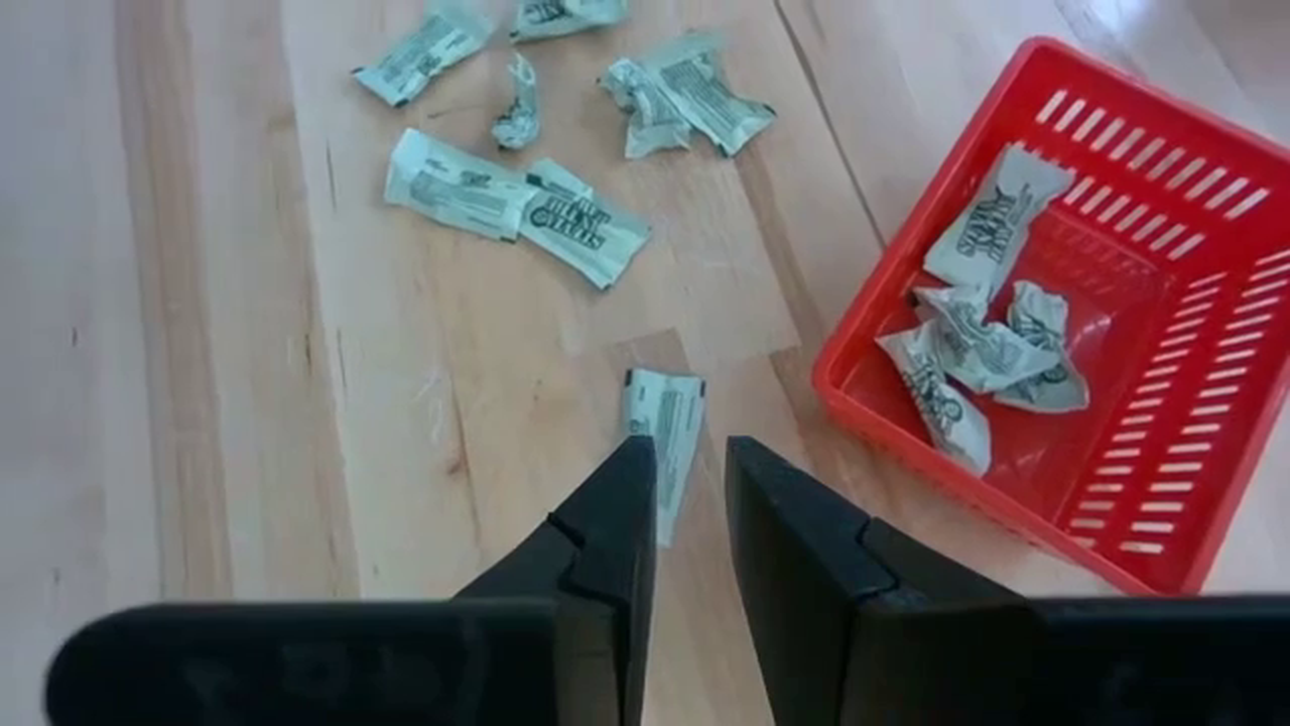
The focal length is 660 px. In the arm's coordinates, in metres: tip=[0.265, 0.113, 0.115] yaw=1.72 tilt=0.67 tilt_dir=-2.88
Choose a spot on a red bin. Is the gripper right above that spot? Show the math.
Red bin: at (1190, 454)
Where the gripper would land: (706, 521)
Error right in the picture ≈ 0.144 m
Error up in the picture ≈ 0.017 m
Picture right, in the arm's axes = (cos(yaw), sin(yaw)) = (cos(1.72), sin(1.72)) = (-0.149, 0.989)
Picture up, in the arm's axes = (-sin(yaw), cos(yaw)) = (-0.989, -0.149)
Move = error right * picture right + error up * picture up = 0.144 * (-0.149, 0.989) + 0.017 * (-0.989, -0.149) = (-0.038, 0.140) m
New position = tip + move = (0.265, 0.113) + (-0.038, 0.140) = (0.227, 0.253) m
Distance to move = sqrt((-0.038)^2 + 0.140^2) = 0.145 m
Lined up (within 0.02 m)? 0.145 >= 0.02, so no
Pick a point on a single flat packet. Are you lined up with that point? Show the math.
Single flat packet: at (662, 420)
Where the gripper would land: (706, 521)
Error right in the picture ≈ -0.015 m
Error up in the picture ≈ 0.036 m
Picture right, in the arm's axes = (cos(yaw), sin(yaw)) = (cos(1.72), sin(1.72)) = (-0.149, 0.989)
Picture up, in the arm's axes = (-sin(yaw), cos(yaw)) = (-0.989, -0.149)
Move = error right * picture right + error up * picture up = -0.015 * (-0.149, 0.989) + 0.036 * (-0.989, -0.149) = (-0.033, -0.020) m
New position = tip + move = (0.265, 0.113) + (-0.033, -0.020) = (0.232, 0.093) m
Distance to move = sqrt((-0.033)^2 + (-0.020)^2) = 0.039 m
Lined up (within 0.02 m)? 0.039 >= 0.02, so no
